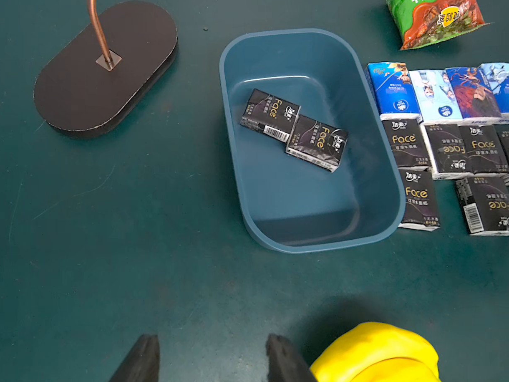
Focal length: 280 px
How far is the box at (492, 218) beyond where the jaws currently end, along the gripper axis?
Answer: 8.0 inches more.
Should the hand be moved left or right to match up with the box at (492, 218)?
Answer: It's right for the box at (492, 218).
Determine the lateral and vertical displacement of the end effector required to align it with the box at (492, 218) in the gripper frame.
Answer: You'd move 12.1 inches to the right and 2.9 inches down.
